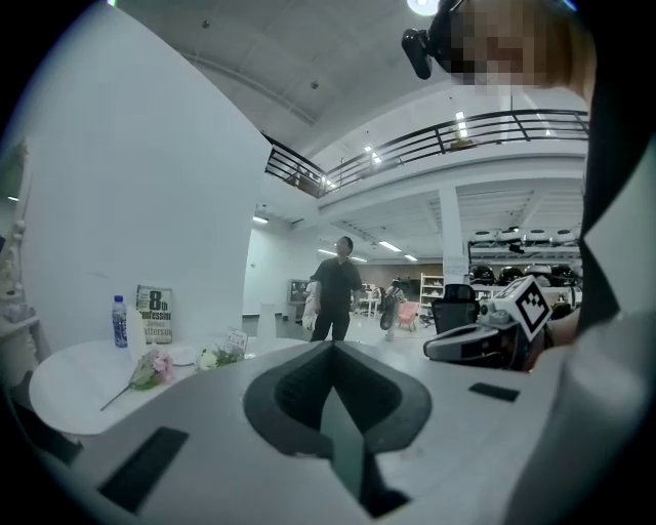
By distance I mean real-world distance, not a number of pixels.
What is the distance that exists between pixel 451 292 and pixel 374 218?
8.611 feet

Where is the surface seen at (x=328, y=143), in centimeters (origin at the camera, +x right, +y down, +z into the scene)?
(-2.8, -318.2, 344.3)

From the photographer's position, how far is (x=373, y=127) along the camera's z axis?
3.159m

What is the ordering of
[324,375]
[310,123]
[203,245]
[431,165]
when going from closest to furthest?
1. [324,375]
2. [203,245]
3. [431,165]
4. [310,123]

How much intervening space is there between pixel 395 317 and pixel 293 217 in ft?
12.046

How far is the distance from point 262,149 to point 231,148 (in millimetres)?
236

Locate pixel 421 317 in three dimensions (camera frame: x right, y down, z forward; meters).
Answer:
(3.246, 1.896, 4.791)

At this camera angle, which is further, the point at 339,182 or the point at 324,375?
the point at 339,182

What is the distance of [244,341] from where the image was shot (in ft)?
1.836

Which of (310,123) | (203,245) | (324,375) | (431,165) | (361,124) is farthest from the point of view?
(310,123)

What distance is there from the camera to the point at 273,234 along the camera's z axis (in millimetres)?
3942

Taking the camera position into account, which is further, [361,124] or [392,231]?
[392,231]

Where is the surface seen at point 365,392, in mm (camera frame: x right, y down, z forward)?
(20, 73, 71)

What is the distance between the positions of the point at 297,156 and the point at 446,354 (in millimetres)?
3940

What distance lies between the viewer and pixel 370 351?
90 mm

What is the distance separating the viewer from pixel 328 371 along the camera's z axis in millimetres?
99

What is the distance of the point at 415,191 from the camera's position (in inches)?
76.45

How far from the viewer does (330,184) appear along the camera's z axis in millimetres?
3488

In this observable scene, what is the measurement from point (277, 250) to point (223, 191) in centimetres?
336.5

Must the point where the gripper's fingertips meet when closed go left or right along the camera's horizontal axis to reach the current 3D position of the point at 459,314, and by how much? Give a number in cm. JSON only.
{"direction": "right", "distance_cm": 117.3}

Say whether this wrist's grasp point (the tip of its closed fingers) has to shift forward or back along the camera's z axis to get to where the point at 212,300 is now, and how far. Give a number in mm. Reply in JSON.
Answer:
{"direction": "forward", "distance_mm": 602}

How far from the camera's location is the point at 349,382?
86 mm

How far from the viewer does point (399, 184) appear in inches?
83.22

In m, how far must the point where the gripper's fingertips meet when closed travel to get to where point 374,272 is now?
6.028

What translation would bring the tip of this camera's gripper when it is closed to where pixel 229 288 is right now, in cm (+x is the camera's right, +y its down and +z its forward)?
(-58.1, 9.0, 67.2)

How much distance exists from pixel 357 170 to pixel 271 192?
6.622ft
